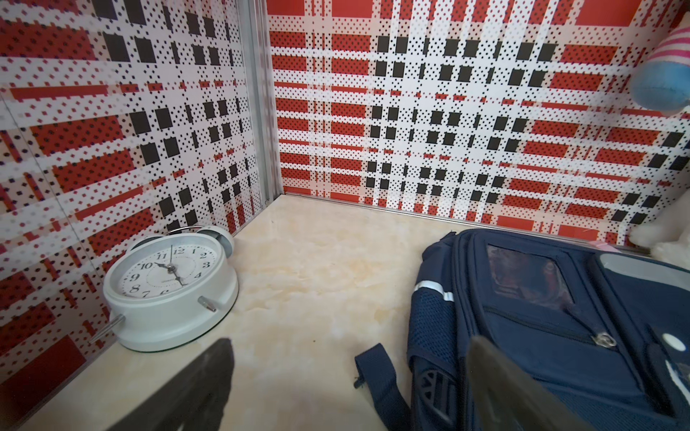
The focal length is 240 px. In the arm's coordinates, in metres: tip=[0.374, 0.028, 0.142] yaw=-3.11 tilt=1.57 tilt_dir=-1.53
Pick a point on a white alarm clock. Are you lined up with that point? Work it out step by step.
White alarm clock: at (168, 276)
Going straight down, the gripper lands: below the picture
Error right in the picture ≈ -0.181 m
Error up in the picture ≈ 0.130 m
Picture right, in the arm's axes = (cos(yaw), sin(yaw)) = (cos(-3.11), sin(-3.11)) = (-1.000, -0.032)
Picture up, in the arm's axes = (-sin(yaw), cos(yaw)) = (0.032, -1.000)
Move = error right × picture right + error up × picture up = -0.181 × (-1.000, -0.032) + 0.130 × (0.032, -1.000) = (0.185, -0.124) m
Target = tip + move = (0.374, 0.028) + (0.185, -0.124) = (0.559, -0.096) m
Distance to move = √(0.185² + (-0.124)²) = 0.223 m
Lined up (within 0.02 m)? 0.223 ≥ 0.02, so no
